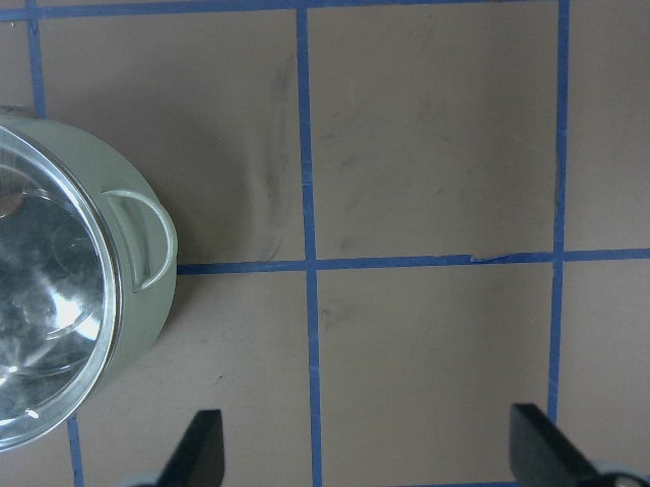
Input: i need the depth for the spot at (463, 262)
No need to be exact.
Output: It's 452 mm away.
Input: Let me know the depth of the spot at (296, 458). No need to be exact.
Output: I'd say 478 mm.
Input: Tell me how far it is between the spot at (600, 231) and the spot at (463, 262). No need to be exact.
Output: Just about 133 mm.
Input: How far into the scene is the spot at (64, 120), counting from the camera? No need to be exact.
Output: 434 mm from the camera.
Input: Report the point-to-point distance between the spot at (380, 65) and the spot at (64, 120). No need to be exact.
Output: 294 mm
